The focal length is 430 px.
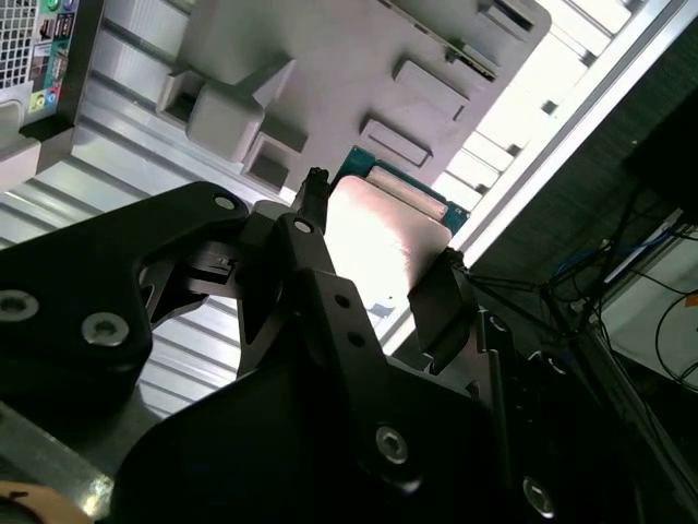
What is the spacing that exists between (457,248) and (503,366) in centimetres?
31.0

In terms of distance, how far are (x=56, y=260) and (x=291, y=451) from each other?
4.8cm

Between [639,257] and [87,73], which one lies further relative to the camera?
[639,257]

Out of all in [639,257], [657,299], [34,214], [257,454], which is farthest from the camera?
[657,299]

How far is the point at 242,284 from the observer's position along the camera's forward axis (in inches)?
4.24

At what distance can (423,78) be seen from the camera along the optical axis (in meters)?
0.304

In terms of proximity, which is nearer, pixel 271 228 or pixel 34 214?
pixel 271 228

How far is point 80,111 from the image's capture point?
0.344 meters

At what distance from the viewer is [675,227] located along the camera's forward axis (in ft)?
3.303

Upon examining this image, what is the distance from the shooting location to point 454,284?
0.135 m

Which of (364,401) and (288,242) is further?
(288,242)

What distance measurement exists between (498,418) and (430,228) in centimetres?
7.2

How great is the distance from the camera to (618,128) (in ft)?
3.704

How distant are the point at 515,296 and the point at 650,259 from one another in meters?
0.381

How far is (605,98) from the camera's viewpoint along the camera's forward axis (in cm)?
32.1

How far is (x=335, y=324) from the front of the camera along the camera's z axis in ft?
0.255

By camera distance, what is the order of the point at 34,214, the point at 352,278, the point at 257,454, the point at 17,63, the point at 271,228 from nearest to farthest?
the point at 257,454
the point at 271,228
the point at 352,278
the point at 17,63
the point at 34,214

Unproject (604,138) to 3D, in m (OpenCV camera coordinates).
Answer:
(0.687, -0.325, 1.143)

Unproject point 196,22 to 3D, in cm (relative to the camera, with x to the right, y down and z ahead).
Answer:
(-10.6, -16.7, 30.2)

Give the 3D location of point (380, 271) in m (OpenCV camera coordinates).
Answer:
(0.011, 0.004, 0.150)

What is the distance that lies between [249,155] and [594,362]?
3.352ft

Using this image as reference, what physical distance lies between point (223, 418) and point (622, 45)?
364 millimetres

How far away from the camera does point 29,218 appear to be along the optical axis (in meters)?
0.400
